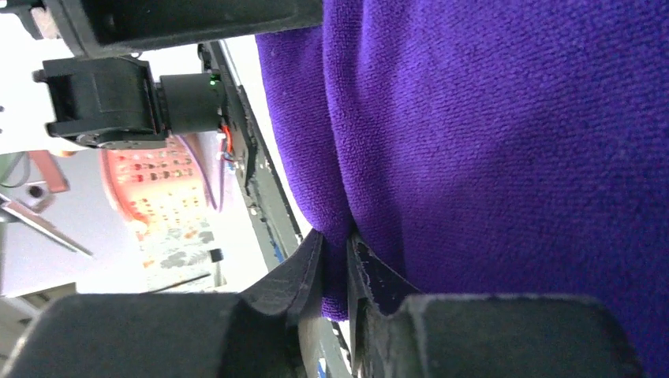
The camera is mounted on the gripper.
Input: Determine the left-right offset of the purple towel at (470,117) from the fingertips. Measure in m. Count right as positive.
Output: 0.035
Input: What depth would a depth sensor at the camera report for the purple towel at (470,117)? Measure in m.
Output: 0.088
